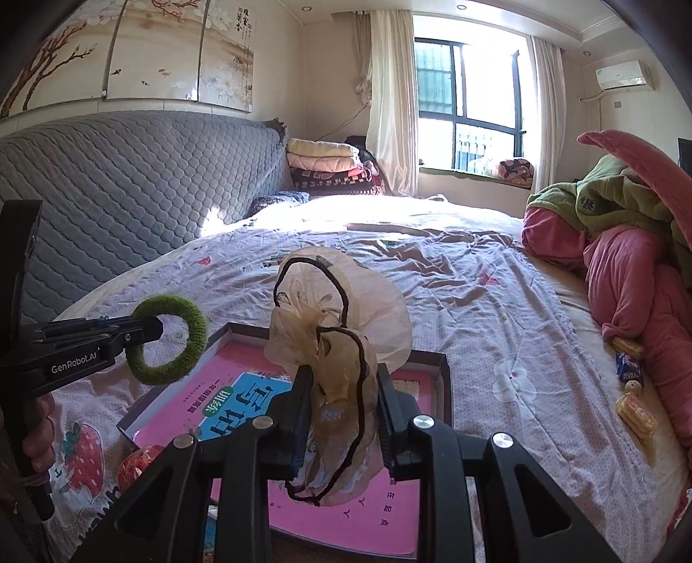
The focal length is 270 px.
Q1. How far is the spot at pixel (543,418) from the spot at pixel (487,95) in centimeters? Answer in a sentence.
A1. The vector from the spot at pixel (543,418) to the spot at pixel (487,95) has a length of 381.7 centimetres.

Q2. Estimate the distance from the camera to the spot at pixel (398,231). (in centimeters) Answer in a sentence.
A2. The scene depth at the spot at pixel (398,231) is 80.7 centimetres.

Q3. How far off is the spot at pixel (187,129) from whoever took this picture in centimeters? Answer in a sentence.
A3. The distance between the lens and the spot at pixel (187,129) is 79.7 centimetres.

